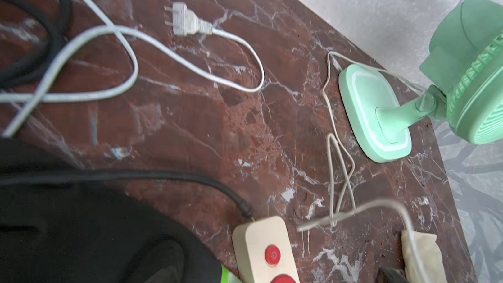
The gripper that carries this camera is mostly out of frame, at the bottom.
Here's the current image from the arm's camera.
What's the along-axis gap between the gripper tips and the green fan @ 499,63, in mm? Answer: 176 mm forward.
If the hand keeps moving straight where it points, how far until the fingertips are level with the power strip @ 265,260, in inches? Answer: Around 2.6 in forward.
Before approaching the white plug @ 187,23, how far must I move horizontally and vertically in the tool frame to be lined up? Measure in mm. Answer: Shift 97 mm left and 111 mm up.
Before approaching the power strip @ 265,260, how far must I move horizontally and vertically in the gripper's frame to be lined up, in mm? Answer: Go 9 mm left and 68 mm down.
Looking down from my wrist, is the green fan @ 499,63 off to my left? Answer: no
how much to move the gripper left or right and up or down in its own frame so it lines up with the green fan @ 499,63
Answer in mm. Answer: Move the gripper 234 mm right and 75 mm up.
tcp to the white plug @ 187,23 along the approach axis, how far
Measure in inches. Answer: That'd be 8.1 in.
